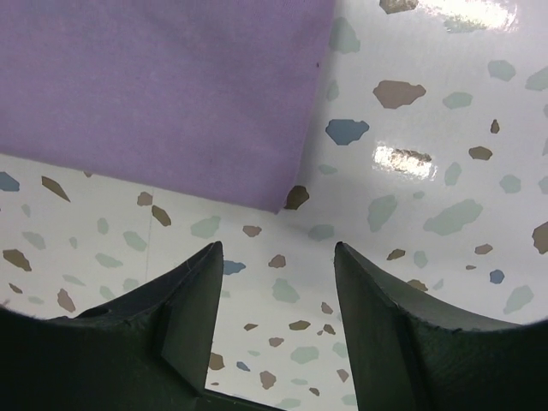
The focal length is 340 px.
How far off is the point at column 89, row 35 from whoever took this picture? 14.2 centimetres, roughly.
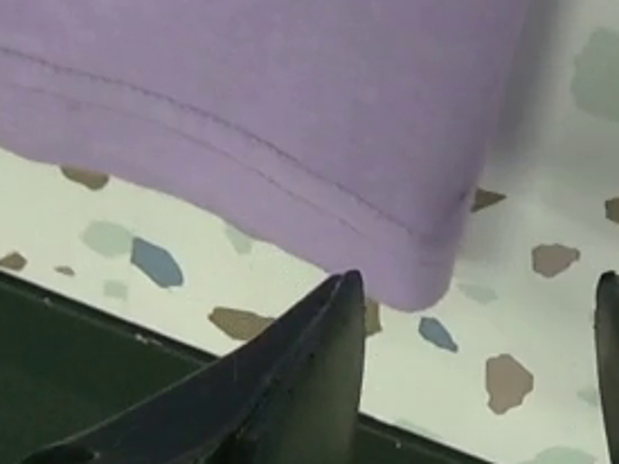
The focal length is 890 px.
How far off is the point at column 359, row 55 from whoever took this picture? 16.9 centimetres, roughly.
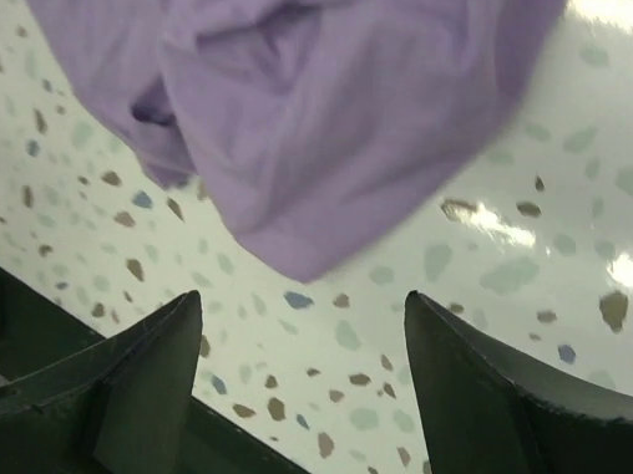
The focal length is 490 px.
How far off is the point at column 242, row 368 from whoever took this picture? 34.3 centimetres, roughly.
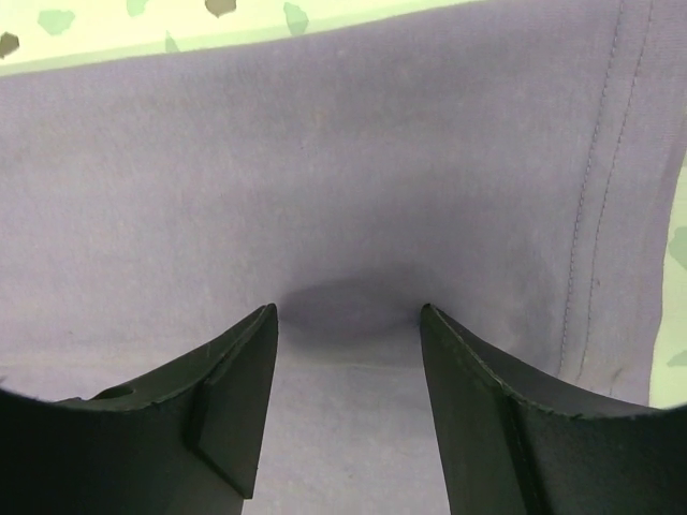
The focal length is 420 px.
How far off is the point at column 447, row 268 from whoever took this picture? 14.7 centimetres, roughly.
